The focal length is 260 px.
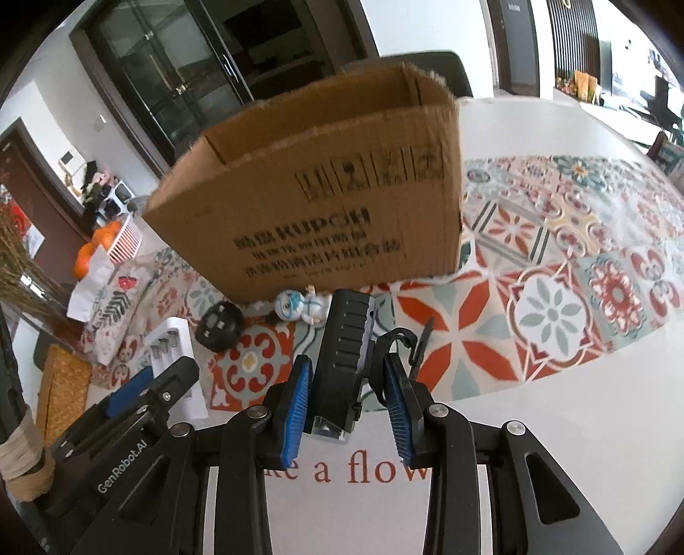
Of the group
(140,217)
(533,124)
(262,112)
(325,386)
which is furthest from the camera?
(140,217)

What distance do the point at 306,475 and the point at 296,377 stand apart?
0.130m

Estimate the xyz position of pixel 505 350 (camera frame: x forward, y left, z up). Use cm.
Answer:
(17.1, -12.2, -4.3)

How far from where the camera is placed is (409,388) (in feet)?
0.286

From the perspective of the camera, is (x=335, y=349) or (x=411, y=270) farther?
(x=411, y=270)

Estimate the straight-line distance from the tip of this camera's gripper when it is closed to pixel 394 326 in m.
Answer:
0.092

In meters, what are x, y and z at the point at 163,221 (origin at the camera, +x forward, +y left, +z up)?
(0.161, 0.139, 0.056)

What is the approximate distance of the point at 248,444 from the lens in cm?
5.9

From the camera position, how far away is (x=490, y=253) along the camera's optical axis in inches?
8.67

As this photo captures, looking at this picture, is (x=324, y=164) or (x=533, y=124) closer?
(x=324, y=164)

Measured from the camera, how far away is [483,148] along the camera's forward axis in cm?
31.3

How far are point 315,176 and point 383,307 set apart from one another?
0.415 feet

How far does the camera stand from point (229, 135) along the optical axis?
23.5cm

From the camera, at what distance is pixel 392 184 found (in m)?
0.140

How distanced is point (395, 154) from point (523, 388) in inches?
7.03

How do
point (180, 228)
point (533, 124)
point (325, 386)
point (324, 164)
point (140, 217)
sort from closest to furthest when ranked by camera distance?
point (325, 386)
point (324, 164)
point (180, 228)
point (533, 124)
point (140, 217)

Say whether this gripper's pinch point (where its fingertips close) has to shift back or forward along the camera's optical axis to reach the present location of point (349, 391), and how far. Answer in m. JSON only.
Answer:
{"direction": "back", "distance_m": 0.030}

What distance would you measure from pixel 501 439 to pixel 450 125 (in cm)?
13.6

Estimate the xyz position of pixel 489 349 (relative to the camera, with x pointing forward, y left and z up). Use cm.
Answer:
(17.7, -11.0, -4.2)

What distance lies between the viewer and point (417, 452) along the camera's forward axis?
0.061 metres

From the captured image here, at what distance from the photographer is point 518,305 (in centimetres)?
18.6

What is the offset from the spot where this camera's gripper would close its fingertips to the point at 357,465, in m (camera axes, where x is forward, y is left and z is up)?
(0.032, -0.007, -0.087)

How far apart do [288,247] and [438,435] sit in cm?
16.3

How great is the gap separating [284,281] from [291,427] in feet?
0.570

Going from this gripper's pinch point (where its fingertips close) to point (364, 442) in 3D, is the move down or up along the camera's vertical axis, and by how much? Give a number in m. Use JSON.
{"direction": "down", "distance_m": 0.071}

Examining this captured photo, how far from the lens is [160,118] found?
1.096m
